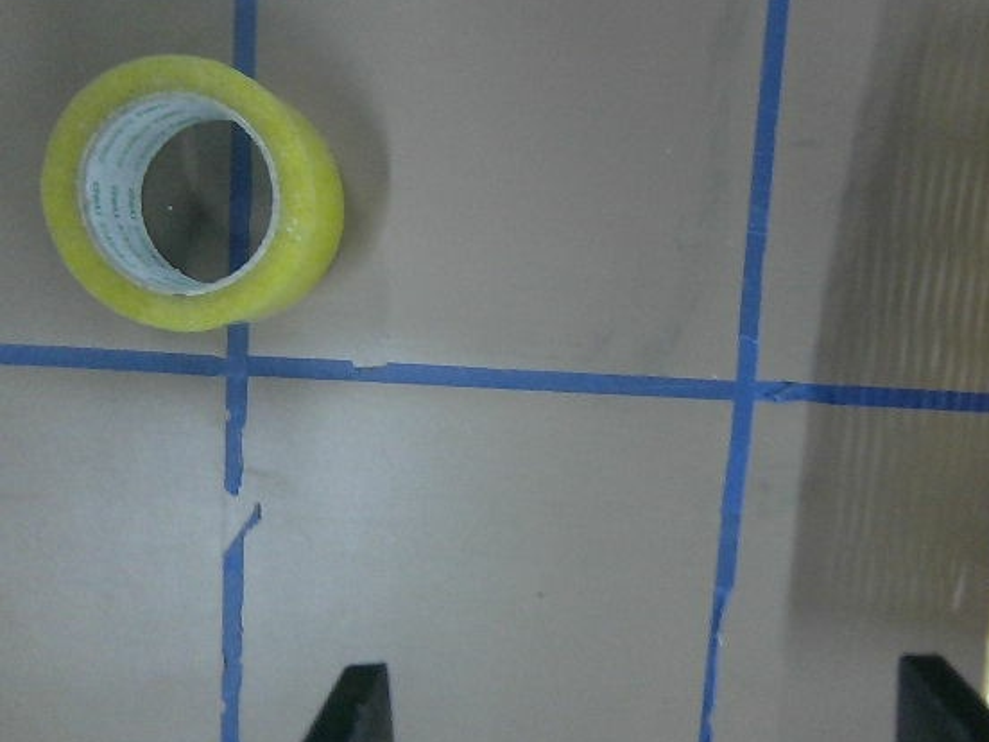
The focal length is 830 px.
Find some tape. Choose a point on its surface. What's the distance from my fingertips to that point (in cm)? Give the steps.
Where the fingertips would meet: pixel (639, 678), depth ≈ 16.0 cm
Tape: pixel (104, 142), depth ≈ 34.1 cm
Ahead = object depth - fingertip depth = 34.1 - 16.0 = 18.1 cm
Right of the fingertips ≈ -20.6 cm
Down from the fingertips ≈ -15.5 cm
Straight-line distance = √(ahead² + right² + down²) = √(18.1² + (-20.6)² + (-15.5)²) = 31.5 cm
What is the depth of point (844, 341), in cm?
40.3
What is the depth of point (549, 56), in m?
0.381
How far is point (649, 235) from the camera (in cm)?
39.4
